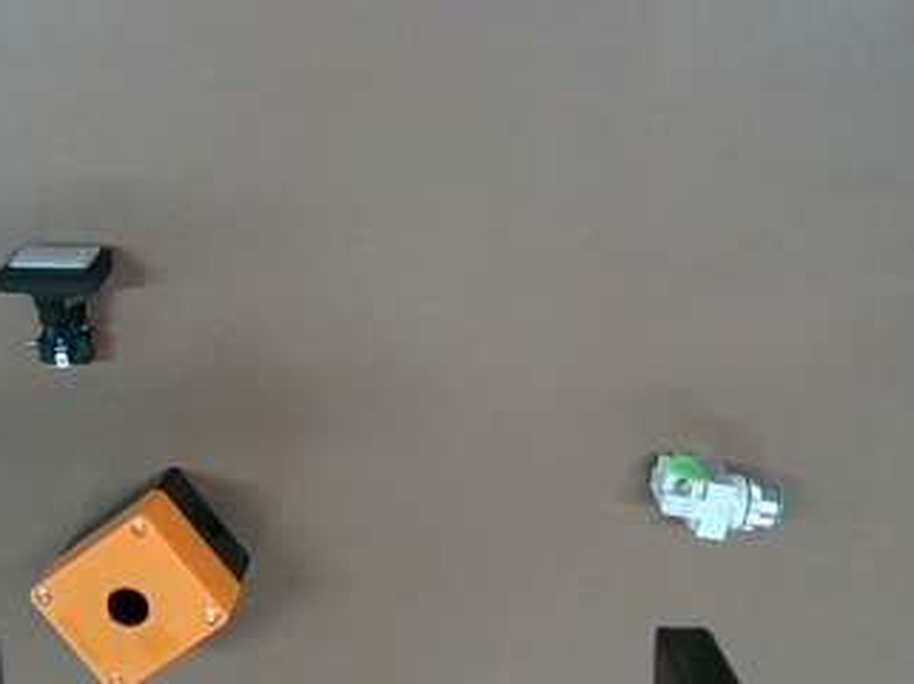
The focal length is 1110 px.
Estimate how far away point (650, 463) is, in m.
0.59
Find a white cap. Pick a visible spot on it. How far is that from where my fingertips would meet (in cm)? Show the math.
Where the fingertips would meet: at (335, 658), depth ≈ 16.4 cm
White cap: at (61, 300), depth ≈ 56.1 cm
Forward = object depth - fingertip depth = 56.1 - 16.4 = 39.7 cm
Right of the fingertips ≈ -16.4 cm
Down from the fingertips ≈ -3.2 cm
Straight-line distance = sqrt(forward^2 + right^2 + down^2) = sqrt(39.7^2 + (-16.4)^2 + (-3.2)^2) = 43.1 cm
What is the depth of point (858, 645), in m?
0.60
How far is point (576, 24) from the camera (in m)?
0.55
